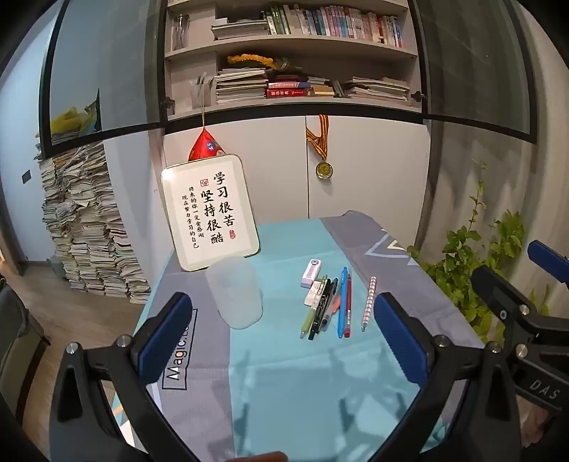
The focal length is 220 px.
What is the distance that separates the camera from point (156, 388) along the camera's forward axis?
20.5cm

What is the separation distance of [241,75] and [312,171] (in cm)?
45.3

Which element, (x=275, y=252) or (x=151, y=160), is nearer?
(x=275, y=252)

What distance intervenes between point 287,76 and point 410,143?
1.869 ft

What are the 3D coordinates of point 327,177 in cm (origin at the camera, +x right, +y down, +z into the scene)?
(14.9, -19.6, 75.2)

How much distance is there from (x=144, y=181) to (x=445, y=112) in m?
1.226

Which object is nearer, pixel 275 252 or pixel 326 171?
pixel 275 252

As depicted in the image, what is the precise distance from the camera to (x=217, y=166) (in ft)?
1.534

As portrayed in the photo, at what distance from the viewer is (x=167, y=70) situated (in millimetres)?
572

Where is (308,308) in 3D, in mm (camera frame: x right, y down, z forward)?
(39, 130, 355)

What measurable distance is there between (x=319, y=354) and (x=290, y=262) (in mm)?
230

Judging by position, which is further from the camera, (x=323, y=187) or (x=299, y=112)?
(x=323, y=187)

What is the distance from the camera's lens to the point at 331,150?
2.389ft

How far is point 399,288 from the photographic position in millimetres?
371

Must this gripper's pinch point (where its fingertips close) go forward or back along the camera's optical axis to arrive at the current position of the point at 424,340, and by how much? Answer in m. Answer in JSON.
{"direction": "back", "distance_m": 0.068}

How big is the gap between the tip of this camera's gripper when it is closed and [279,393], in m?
0.191

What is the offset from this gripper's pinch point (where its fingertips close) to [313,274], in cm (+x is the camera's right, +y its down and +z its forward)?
(5.3, 4.7, 28.0)

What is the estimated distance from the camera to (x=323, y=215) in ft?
2.787

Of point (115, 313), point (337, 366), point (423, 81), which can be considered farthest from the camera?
point (115, 313)

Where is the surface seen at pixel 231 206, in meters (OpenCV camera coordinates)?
(-0.122, -0.057, 0.480)

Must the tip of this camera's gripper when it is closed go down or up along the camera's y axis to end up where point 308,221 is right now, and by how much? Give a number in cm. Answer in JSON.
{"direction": "up", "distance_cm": 6.6}

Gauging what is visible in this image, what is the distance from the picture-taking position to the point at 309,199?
812 mm

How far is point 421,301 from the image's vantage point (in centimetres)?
33.1

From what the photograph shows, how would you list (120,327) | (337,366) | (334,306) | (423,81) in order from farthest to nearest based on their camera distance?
1. (120,327)
2. (423,81)
3. (334,306)
4. (337,366)

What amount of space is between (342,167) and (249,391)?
74.2 cm

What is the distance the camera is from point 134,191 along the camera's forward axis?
0.672 meters

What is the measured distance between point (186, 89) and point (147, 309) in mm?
776
